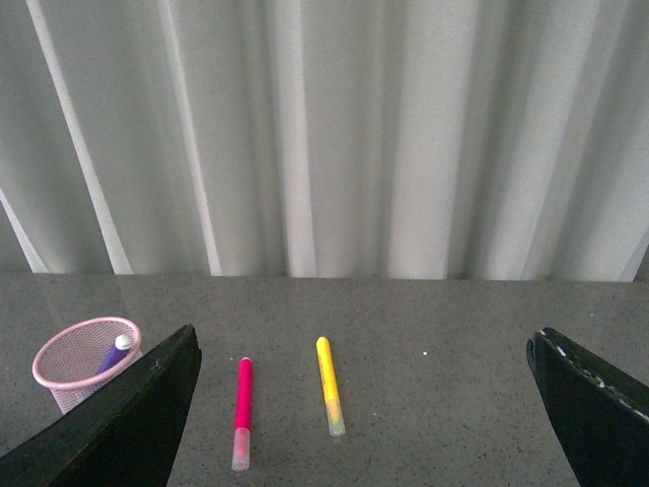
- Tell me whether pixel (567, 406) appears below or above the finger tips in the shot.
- Pixel (567, 406) appears below the finger tips in the shot.
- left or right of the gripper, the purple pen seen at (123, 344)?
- Hmm, left.
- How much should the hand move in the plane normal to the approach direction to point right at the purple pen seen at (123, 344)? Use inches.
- To line the gripper up with the purple pen seen at (123, 344) in its own frame, it should move 7.5 inches to the left and 7.4 inches down.
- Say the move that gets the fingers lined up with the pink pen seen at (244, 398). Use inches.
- Translate 3.7 inches to the left and 11.2 inches down.
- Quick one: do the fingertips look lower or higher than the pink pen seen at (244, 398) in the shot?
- The fingertips are higher in the shot.
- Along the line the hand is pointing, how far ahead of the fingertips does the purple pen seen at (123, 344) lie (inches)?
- 7.6 inches ahead.
